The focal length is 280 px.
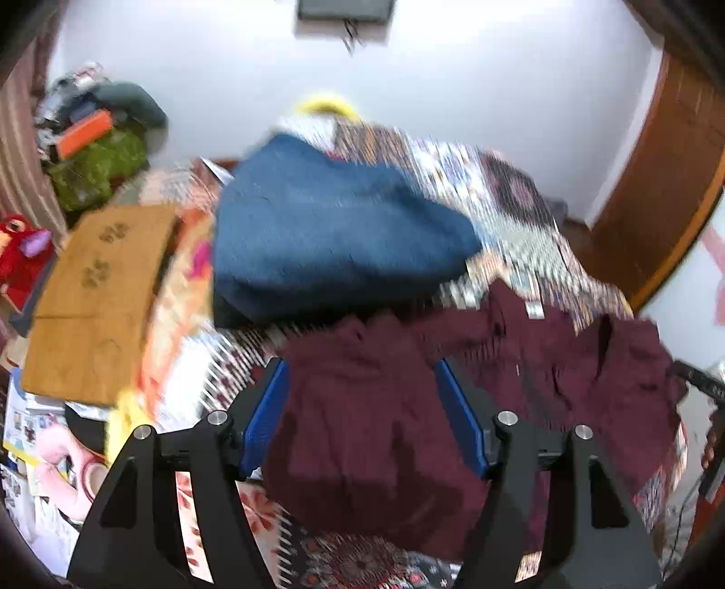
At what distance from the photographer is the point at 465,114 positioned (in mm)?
1171

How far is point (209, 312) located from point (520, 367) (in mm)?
387

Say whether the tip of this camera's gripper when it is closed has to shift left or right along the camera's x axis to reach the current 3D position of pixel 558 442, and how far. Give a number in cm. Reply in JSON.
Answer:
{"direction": "right", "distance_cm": 6.0}

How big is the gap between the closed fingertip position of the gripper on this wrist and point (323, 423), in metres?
0.11

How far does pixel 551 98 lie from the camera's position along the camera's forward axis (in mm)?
1022

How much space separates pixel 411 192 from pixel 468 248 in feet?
0.30

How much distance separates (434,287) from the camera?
254 mm

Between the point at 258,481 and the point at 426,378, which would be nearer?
the point at 258,481

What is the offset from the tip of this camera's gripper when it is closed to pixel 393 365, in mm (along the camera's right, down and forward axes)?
(28, 34, 124)

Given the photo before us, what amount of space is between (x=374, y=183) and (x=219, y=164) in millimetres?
674

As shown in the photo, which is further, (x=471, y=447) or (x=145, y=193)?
(x=145, y=193)

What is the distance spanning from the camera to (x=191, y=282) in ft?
1.26

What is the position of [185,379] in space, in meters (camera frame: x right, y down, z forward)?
(-0.169, 0.082, 0.214)

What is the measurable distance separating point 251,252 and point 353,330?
0.381ft

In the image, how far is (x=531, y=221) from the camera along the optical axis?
1.968 feet

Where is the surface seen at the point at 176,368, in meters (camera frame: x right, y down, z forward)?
(-0.183, 0.074, 0.219)

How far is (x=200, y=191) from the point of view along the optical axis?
2.287 ft

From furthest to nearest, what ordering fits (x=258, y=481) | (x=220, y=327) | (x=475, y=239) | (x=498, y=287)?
1. (x=498, y=287)
2. (x=220, y=327)
3. (x=475, y=239)
4. (x=258, y=481)

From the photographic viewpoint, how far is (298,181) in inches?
10.99

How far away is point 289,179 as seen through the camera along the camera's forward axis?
275 millimetres

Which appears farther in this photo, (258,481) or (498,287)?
(498,287)

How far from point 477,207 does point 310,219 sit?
0.44 m

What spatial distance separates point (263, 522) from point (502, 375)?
28.2cm

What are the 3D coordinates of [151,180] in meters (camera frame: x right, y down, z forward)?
(-0.698, -0.369, 0.658)

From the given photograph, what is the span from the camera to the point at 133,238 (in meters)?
0.46

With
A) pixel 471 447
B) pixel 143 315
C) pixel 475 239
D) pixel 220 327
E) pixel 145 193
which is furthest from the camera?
pixel 145 193

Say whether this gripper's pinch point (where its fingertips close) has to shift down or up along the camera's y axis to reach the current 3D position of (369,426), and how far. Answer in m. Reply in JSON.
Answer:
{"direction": "down", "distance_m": 0.075}
